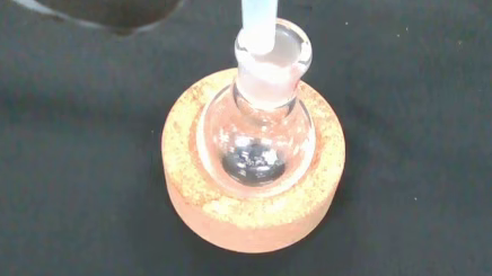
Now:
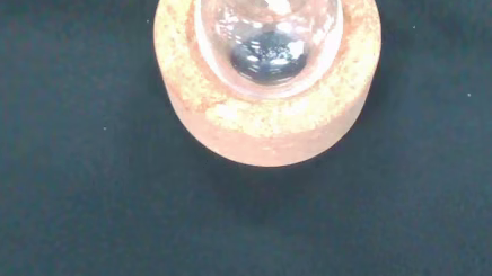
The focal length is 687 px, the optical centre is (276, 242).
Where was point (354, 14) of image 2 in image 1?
[324, 133]
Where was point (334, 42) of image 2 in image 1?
[308, 154]
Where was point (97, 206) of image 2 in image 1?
out of view
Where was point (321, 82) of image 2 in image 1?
[297, 186]
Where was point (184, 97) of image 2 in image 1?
[185, 194]
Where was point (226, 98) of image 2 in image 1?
[219, 196]
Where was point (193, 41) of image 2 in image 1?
[194, 150]
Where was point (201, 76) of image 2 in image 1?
[199, 177]
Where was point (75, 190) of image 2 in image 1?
[84, 269]
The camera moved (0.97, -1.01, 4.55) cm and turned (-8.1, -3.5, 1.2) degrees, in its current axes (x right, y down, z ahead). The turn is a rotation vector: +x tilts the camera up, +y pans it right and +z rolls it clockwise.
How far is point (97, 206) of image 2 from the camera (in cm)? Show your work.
Same point in image 1: out of view, so can't triangulate
Depth by eye ~ 25.2 cm
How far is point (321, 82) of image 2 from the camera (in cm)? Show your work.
Same point in image 1: (297, 186)
Lens distortion: small
Without the rotation = (297, 186) rotated by (8.1, 3.5, -1.2) degrees = (338, 85)
Parallax in x = 338 - 321 = 17 px
Pixels from centre = 338 - 276 = 62 px
Depth = (focal length * move right - pixels from centre * move ahead) / parallax = (687 * 0.97 - 62 * 4.55) / 17 = (666.39 - 282.1) / 17 = 384.29 / 17 = 22.6 cm
